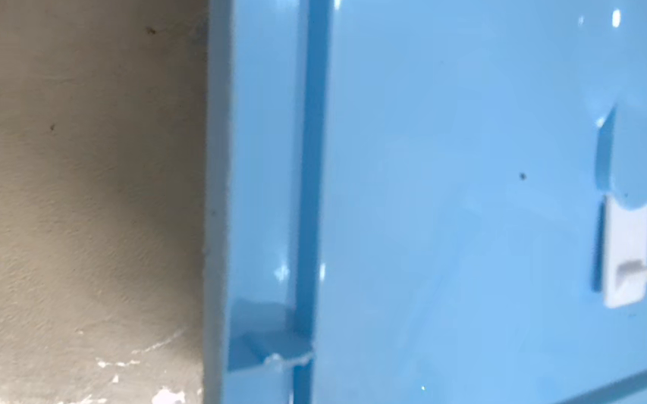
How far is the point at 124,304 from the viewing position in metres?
0.16

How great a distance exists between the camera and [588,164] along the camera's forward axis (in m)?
0.15

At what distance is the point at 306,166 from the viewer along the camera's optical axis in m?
0.10

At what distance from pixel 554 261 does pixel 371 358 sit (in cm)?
6.0

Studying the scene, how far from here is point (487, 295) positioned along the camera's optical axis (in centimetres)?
13.7

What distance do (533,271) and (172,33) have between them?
11.8 cm

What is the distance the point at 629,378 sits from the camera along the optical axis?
17.6 cm

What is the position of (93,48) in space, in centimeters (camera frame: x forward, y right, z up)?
(14.2, -7.0, 4.4)

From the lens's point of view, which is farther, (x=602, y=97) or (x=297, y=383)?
(x=602, y=97)

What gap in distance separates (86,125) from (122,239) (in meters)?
0.04

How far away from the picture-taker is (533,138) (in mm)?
138

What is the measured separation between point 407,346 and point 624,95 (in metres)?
0.09

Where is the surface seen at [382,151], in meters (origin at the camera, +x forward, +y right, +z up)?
(0.111, 0.011, 0.010)

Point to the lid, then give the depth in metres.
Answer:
[535, 141], 0.138 metres

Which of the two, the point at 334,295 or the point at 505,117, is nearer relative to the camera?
the point at 334,295

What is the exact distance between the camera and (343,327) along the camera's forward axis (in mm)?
113

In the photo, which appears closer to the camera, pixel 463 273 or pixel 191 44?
pixel 463 273

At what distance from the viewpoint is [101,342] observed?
15.6cm
